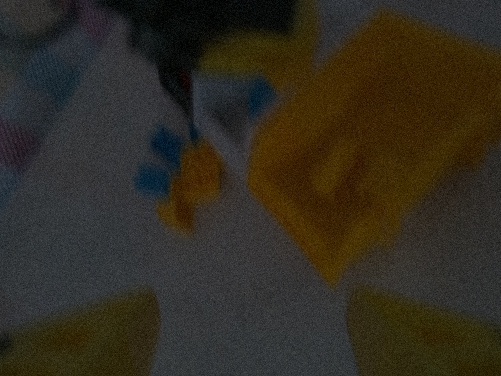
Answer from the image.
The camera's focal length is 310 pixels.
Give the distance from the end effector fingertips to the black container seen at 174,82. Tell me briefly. From the end effector fingertips to the black container seen at 174,82 it is 37.1 cm.
